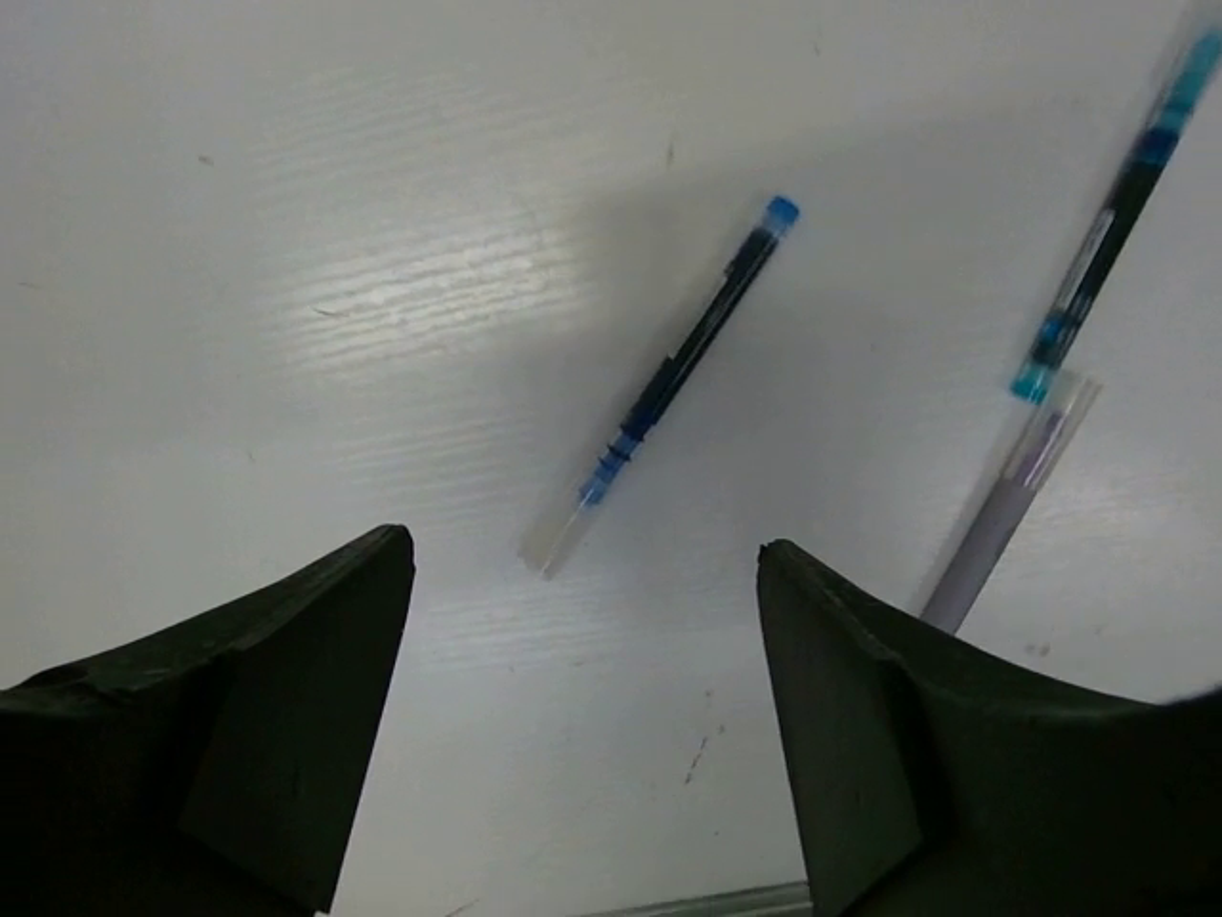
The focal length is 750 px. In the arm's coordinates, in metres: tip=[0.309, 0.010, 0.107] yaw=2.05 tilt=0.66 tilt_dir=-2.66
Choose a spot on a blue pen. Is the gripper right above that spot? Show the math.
Blue pen: at (548, 543)
Spot straight below the gripper: (595, 448)
Gap right in the image ≈ -0.015 m
Gap up in the image ≈ -0.034 m
Image right, in the arm's axes = (cos(yaw), sin(yaw)) = (cos(2.05), sin(2.05)) = (-0.461, 0.887)
Image up, in the arm's axes = (-sin(yaw), cos(yaw)) = (-0.887, -0.461)
Move = gap right · image right + gap up · image up = -0.015 · (-0.461, 0.887) + (-0.034) · (-0.887, -0.461) = (0.037, 0.002) m
Goal = tip + move = (0.309, 0.010) + (0.037, 0.002) = (0.346, 0.012) m
Distance to move = √(0.037² + 0.002²) = 0.037 m
Lined up (within 0.02 m)? 0.037 ≥ 0.02, so no
